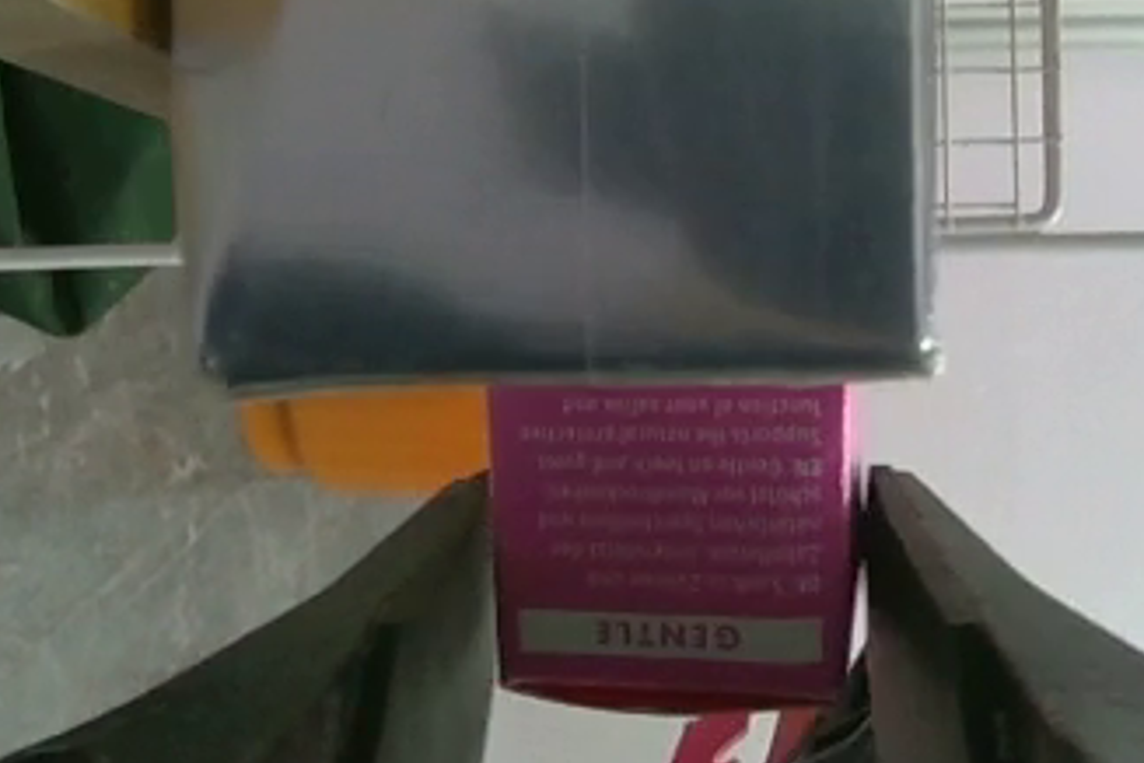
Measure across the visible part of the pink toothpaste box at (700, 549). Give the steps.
Real size: about 3.1 cm
Opposite edges: (495, 549), (855, 549)
Apparent size = 855 - 495 = 360 px
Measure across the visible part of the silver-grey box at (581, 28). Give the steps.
Real size: about 3.5 cm
Opposite edges: (175, 38), (927, 20)
Apparent size = sqrt((927 - 175)^2 + (38 - 20)^2) = 752 px
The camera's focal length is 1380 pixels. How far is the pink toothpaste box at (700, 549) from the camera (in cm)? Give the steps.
Distance = focal length * real size / apparent size = 1380 * 3.1 / 360 = 11.9 cm
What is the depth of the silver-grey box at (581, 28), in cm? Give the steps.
Distance = focal length * real size / apparent size = 1380 * 3.5 / 752 = 6.4 cm
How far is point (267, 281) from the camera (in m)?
0.066
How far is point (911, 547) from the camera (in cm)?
11.3
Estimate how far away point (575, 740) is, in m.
1.082
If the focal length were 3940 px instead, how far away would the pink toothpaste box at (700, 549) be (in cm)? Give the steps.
Distance = focal length * real size / apparent size = 3940 * 3.1 / 360 = 33.9 cm
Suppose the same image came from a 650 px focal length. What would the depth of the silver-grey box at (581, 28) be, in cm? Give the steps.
Distance = focal length * real size / apparent size = 650 * 3.5 / 752 = 3.0 cm
